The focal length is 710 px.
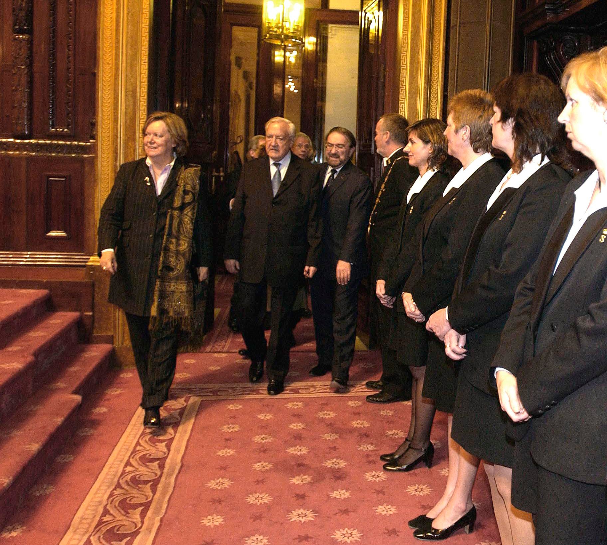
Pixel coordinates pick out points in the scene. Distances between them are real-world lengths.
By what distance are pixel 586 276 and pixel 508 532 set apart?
1014 mm

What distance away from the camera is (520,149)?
2160 mm

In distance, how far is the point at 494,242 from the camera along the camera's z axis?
221cm

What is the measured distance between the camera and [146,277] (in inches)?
154

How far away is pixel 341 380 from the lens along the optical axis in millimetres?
4707

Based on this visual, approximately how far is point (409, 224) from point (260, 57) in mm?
6995

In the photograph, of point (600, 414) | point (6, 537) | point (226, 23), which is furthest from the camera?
point (226, 23)

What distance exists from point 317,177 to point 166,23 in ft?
5.89

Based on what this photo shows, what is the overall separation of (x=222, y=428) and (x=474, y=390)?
2053 millimetres

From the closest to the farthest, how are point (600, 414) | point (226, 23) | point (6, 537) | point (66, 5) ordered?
point (600, 414)
point (6, 537)
point (66, 5)
point (226, 23)

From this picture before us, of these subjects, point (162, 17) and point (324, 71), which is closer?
point (162, 17)

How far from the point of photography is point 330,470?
3.40 m

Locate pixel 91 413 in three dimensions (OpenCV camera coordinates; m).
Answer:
(-1.23, 0.82, 4.14)

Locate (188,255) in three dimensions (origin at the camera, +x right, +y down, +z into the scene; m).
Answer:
(-0.64, -0.09, 3.97)

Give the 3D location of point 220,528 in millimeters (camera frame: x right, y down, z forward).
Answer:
(-326, 1001, 2791)

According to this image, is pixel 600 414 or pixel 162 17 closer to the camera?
pixel 600 414

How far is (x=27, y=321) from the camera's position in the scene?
4.52 m

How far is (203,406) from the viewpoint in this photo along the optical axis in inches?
170

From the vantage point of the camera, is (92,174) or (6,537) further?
(92,174)

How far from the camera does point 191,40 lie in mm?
5832

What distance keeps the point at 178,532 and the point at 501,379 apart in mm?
1575

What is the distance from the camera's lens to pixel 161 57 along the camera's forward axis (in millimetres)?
5316

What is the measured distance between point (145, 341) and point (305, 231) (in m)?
1.27
